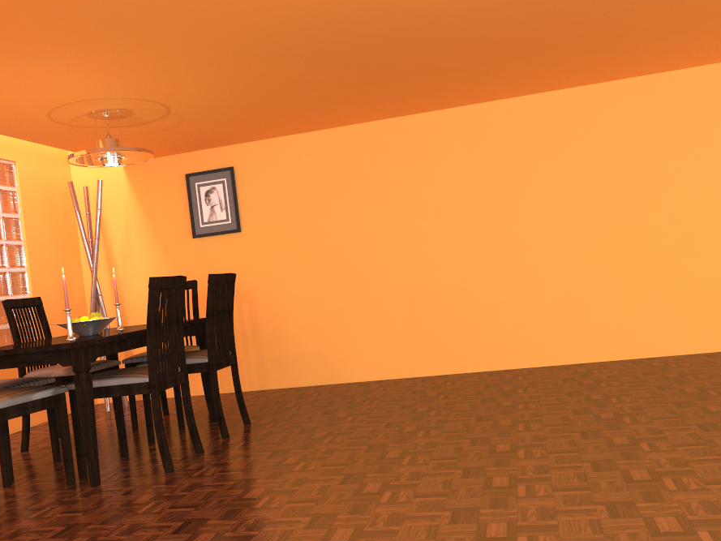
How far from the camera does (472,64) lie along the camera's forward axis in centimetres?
371

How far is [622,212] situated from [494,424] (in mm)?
1981

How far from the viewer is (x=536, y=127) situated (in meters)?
4.55

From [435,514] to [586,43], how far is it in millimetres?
2538

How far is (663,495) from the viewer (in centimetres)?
200

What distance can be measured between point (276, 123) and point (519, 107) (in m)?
1.54

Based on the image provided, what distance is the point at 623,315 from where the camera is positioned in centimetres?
446

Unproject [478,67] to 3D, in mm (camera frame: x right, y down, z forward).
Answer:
(614, -1060, 3779)

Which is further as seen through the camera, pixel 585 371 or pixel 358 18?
pixel 585 371

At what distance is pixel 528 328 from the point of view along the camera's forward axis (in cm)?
458

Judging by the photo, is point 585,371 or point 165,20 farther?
point 585,371

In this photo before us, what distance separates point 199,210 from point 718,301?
3.40 meters

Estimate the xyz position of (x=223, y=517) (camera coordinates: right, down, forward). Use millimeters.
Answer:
(-430, 776, 2243)

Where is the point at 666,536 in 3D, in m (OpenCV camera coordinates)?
(0.73, 0.63, 1.72)

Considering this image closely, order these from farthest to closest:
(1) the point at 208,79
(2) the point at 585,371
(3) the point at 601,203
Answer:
1. (3) the point at 601,203
2. (2) the point at 585,371
3. (1) the point at 208,79

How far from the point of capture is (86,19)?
2525 mm

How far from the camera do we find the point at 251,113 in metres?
4.16

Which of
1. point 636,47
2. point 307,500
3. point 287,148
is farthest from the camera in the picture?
point 287,148

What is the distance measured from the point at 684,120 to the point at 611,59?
2.50 ft

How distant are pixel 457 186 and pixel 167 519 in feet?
9.84

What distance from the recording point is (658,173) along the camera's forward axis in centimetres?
440

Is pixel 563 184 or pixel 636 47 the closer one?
pixel 636 47

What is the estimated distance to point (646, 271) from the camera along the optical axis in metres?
4.43
